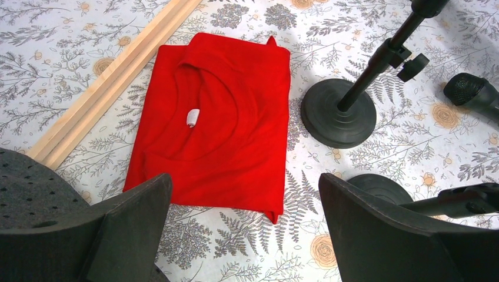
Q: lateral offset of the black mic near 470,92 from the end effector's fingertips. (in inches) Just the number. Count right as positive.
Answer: 12.8
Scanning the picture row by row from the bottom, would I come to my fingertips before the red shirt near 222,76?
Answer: yes
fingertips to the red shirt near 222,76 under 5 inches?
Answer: no
